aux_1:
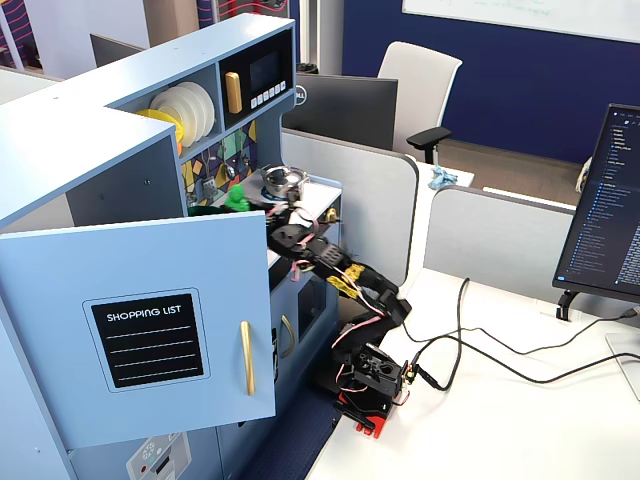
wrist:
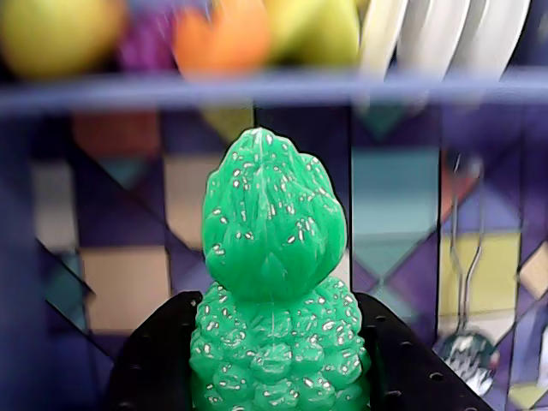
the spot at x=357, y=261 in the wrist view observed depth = 35.1 centimeters
